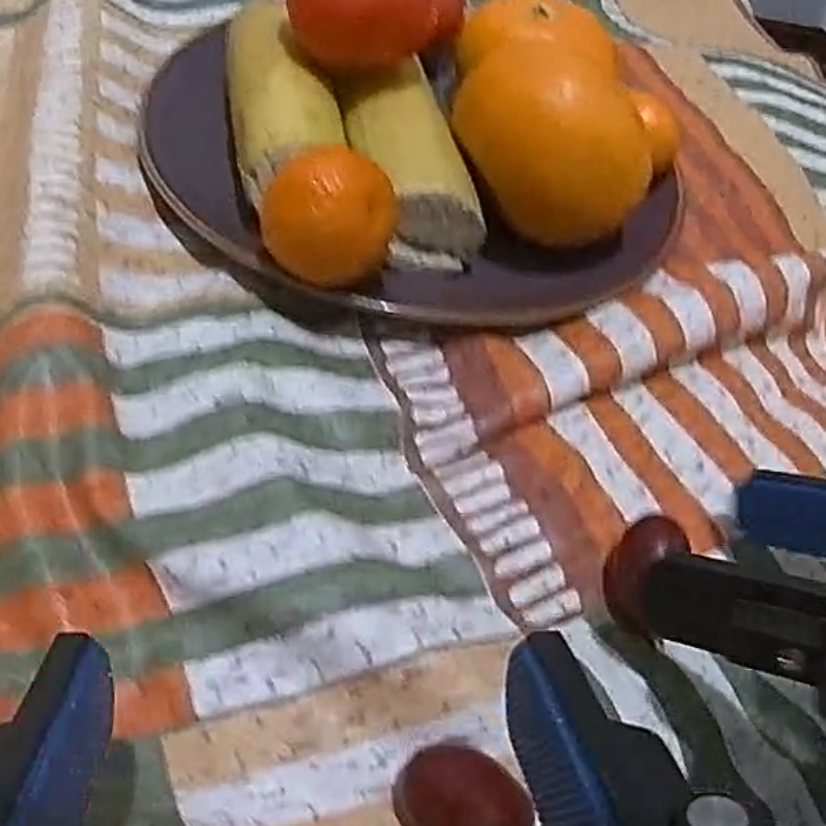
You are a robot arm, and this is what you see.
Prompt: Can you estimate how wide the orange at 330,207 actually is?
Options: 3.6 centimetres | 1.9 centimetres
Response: 3.6 centimetres

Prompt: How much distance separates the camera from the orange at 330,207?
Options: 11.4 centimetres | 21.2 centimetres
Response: 21.2 centimetres

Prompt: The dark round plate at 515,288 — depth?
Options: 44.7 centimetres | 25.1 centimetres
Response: 25.1 centimetres

